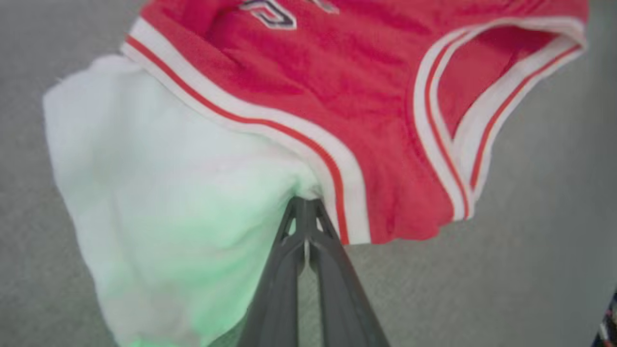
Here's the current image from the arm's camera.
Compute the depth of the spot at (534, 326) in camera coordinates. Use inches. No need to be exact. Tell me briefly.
Measured from the camera, the spot at (534, 326) is 6 in away.
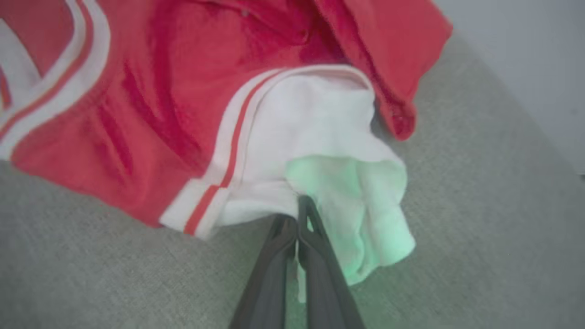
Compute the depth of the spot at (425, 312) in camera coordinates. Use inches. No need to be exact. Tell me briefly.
Measured from the camera, the spot at (425, 312) is 5 in away.
